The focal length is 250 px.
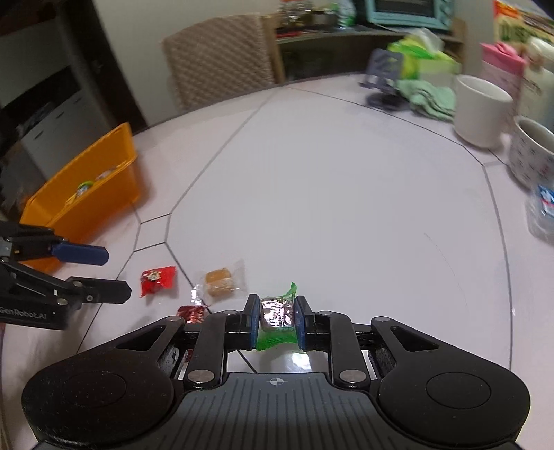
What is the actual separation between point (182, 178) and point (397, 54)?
38.5 centimetres

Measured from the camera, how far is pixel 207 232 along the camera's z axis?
0.265m

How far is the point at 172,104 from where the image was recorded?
1.214 metres

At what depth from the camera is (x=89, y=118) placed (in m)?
2.122

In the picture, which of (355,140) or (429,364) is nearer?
(429,364)

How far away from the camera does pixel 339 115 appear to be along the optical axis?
1.207 ft

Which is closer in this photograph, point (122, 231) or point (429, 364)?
point (429, 364)

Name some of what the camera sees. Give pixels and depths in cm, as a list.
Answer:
- green-wrapped candy (276,313): 12.6 cm

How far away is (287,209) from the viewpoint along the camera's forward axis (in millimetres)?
262

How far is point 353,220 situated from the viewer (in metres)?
0.236

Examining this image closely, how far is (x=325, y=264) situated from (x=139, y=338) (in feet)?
0.543

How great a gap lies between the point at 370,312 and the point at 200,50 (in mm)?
1135

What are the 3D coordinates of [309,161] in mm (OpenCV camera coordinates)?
(40, -94, 304)

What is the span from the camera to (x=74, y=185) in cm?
38.6

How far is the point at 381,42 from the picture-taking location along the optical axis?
2.939 ft

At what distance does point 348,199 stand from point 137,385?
24.2 cm

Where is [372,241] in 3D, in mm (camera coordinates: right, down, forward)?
(84, 2, 217)

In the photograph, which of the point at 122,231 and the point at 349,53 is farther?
the point at 349,53
